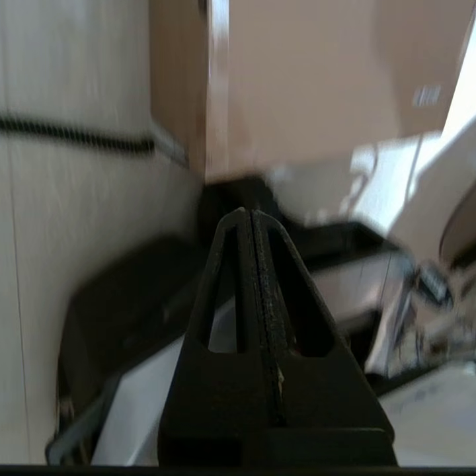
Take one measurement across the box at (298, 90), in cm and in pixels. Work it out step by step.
Real size ≈ 37.0 cm
Opposite edges: (151, 90), (453, 90)
Size in pixels = 453 - 151 = 302 px
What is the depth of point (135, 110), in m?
0.526
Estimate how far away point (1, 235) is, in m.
0.554
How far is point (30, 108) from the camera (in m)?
0.474
